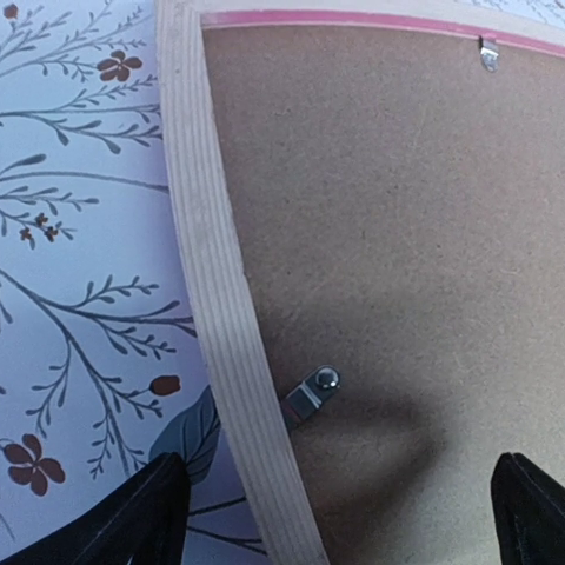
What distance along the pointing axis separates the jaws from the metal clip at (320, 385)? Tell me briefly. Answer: 0.025 m in the pointing direction.
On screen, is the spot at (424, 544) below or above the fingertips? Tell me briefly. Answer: In the image, the spot at (424, 544) is below the fingertips.
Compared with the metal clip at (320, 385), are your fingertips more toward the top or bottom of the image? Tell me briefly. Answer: The fingertips are nearer the bottom of the image than the metal clip at (320, 385).
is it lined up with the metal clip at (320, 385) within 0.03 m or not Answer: yes
